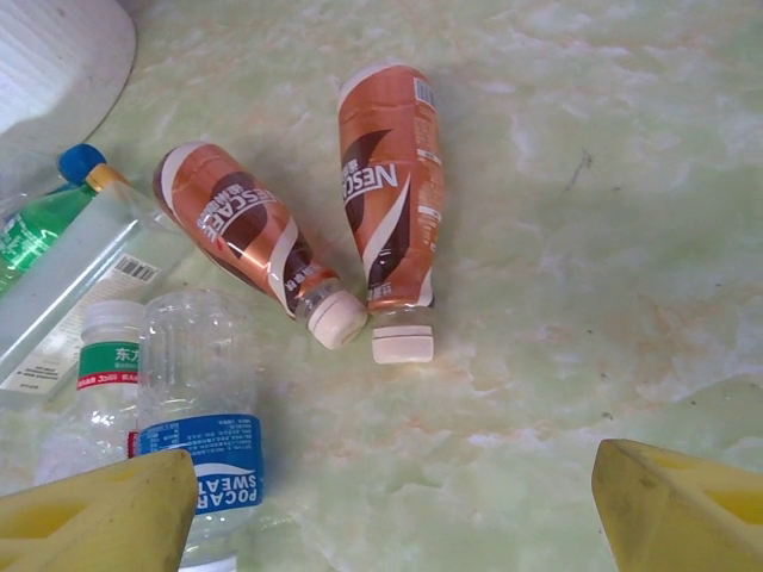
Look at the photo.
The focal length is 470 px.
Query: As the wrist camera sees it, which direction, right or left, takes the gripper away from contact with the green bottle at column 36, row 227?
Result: right
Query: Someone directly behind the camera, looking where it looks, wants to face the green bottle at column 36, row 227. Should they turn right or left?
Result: left
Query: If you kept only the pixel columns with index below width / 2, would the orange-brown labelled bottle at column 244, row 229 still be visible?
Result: yes
